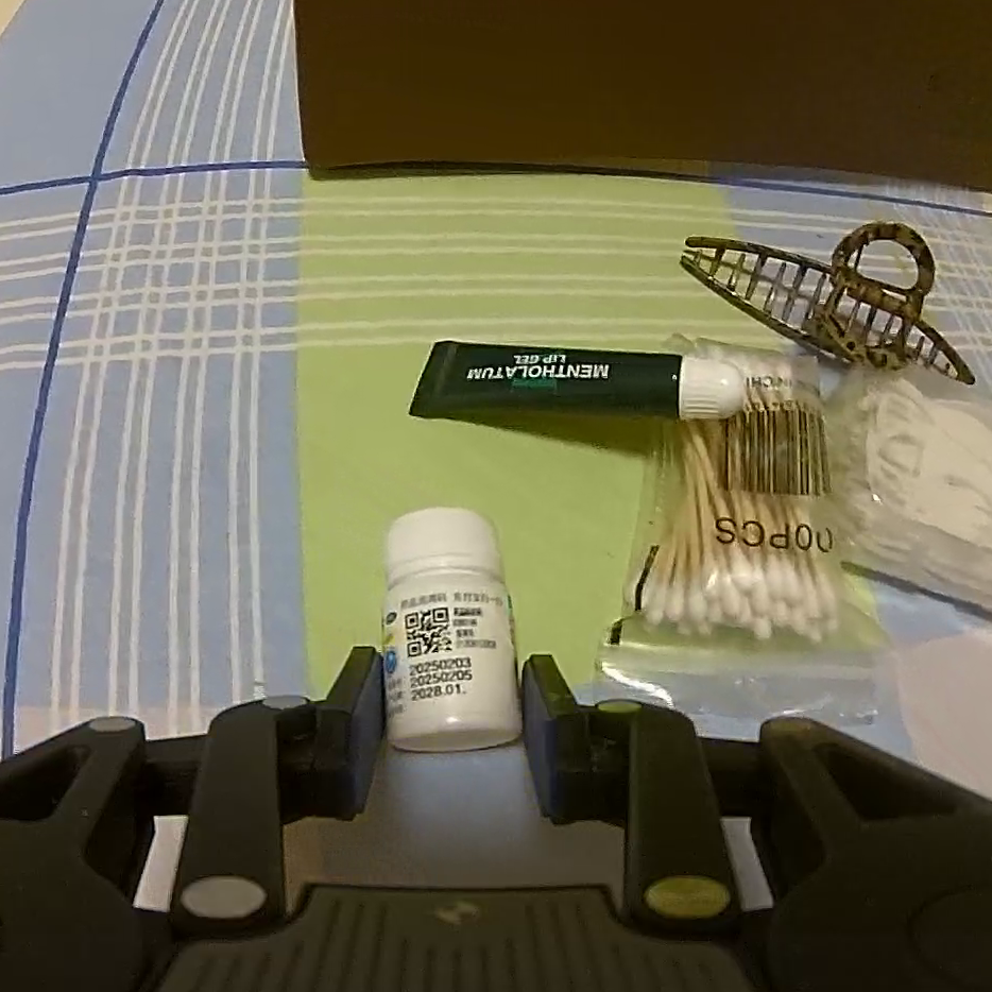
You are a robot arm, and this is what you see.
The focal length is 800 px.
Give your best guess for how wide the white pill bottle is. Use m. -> 0.025 m
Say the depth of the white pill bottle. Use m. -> 0.143 m
